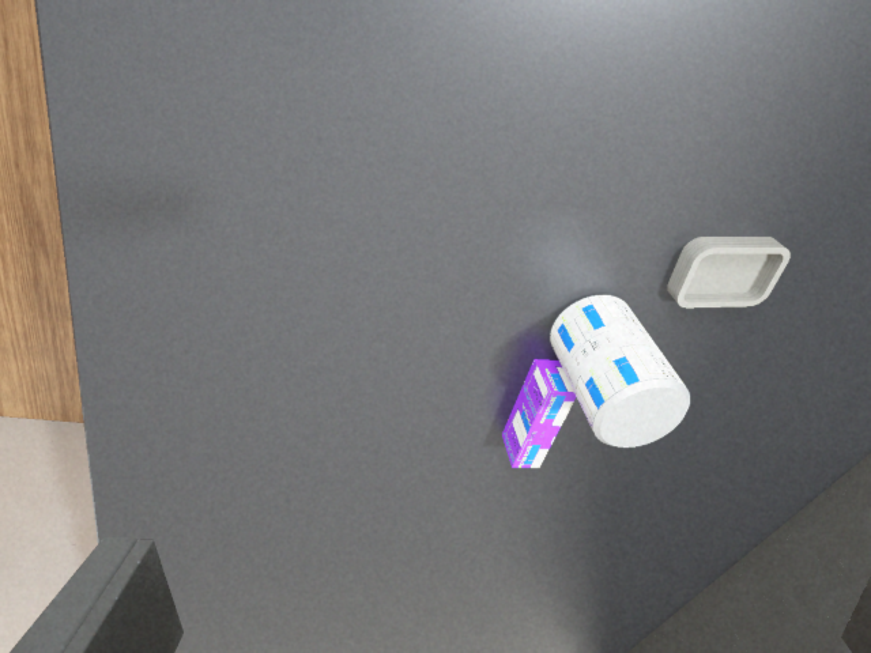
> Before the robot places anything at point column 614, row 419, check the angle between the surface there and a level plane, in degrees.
approximately 0°
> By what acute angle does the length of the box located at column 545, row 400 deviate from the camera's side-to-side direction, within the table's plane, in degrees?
approximately 78°
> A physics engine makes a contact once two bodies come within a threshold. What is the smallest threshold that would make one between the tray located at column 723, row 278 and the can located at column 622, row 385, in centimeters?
approximately 3.6 centimeters
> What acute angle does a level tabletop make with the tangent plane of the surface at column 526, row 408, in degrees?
approximately 90°
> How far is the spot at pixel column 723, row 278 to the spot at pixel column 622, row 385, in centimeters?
approximately 16.4 centimeters
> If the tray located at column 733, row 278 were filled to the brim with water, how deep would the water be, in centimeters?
approximately 1.3 centimeters
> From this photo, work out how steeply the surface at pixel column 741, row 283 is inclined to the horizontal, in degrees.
approximately 0°
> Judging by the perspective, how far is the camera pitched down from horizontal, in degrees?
approximately 50°
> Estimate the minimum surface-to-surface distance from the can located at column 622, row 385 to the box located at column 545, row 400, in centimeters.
approximately 0.7 centimeters
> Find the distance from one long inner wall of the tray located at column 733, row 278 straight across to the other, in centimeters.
approximately 4.8 centimeters
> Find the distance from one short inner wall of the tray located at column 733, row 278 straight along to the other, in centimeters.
approximately 7.6 centimeters
